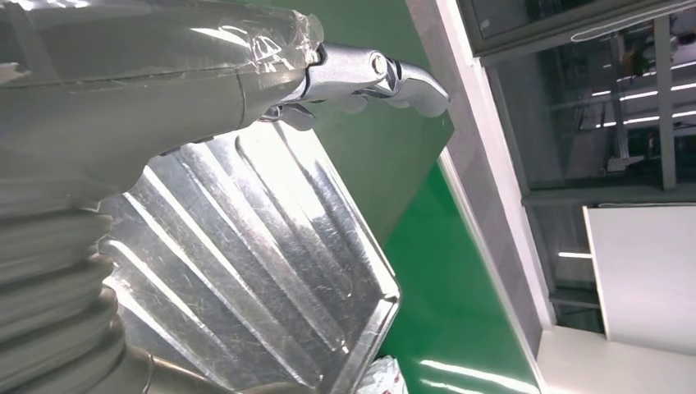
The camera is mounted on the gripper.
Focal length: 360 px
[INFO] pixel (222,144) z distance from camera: 28.7 cm.
